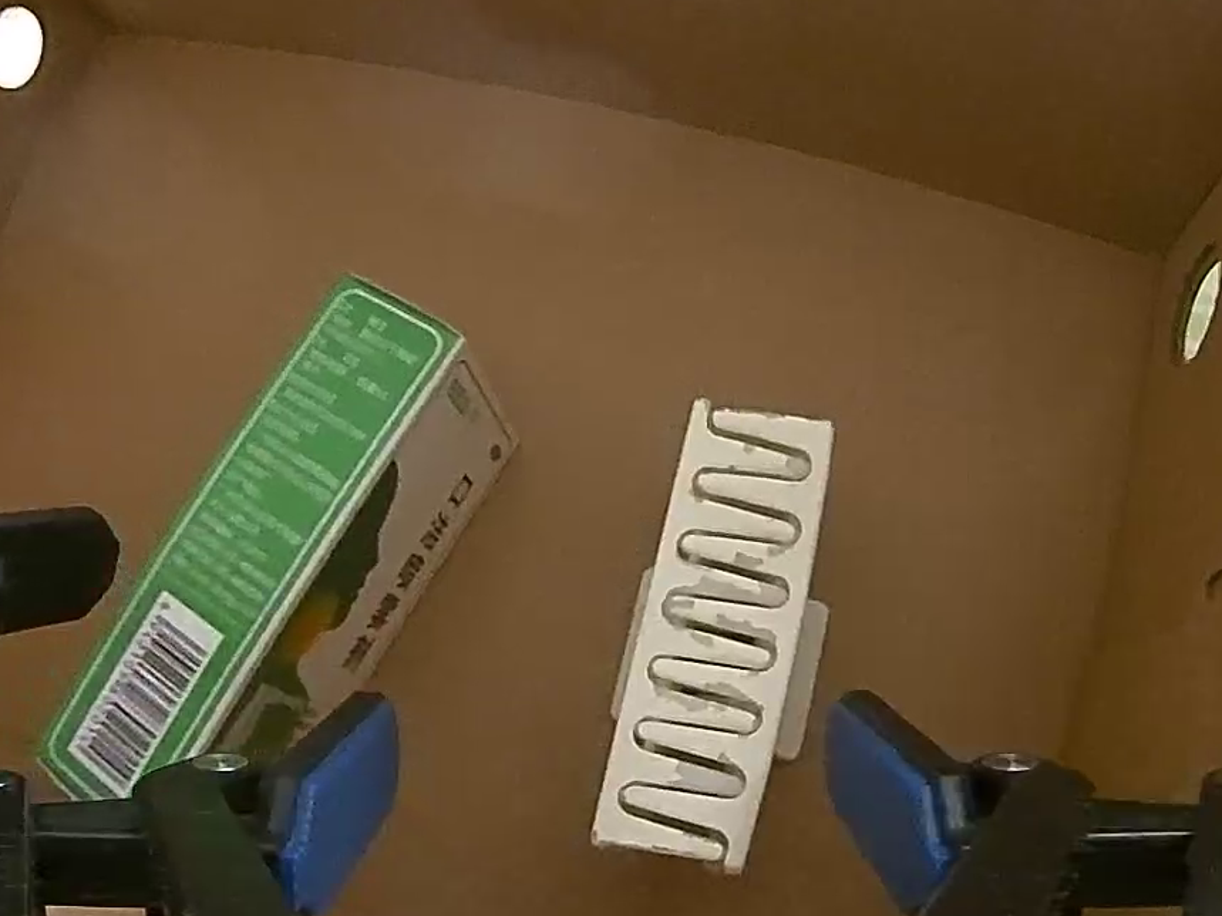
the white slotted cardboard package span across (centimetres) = 3.1
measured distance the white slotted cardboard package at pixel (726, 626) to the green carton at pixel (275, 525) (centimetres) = 8.4
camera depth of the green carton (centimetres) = 18.9
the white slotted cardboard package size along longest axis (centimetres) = 8.1
